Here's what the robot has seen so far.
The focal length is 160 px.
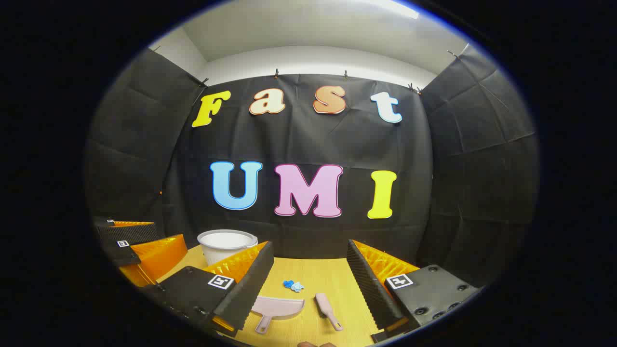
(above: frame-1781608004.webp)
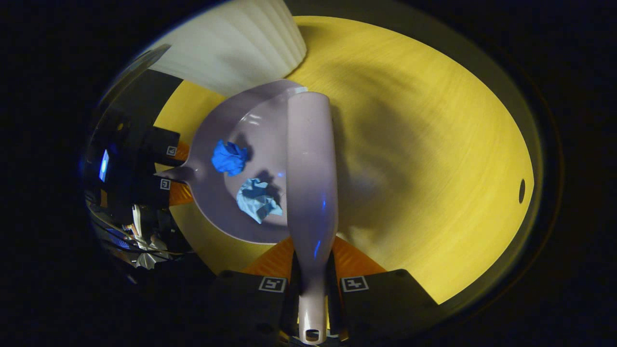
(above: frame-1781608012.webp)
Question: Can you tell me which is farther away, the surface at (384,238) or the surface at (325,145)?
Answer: The surface at (384,238) is further away.

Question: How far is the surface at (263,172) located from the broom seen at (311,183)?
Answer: Best guess: 9.4 centimeters.

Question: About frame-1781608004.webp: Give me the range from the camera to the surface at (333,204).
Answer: Roughly 77.6 centimeters from the viewpoint.

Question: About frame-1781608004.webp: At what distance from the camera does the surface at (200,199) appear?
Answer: Depth: 77.3 centimeters.

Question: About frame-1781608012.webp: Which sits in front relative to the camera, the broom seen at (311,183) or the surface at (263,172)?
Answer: The broom seen at (311,183) is nearer the lens.

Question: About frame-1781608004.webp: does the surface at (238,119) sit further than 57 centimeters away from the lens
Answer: Yep.

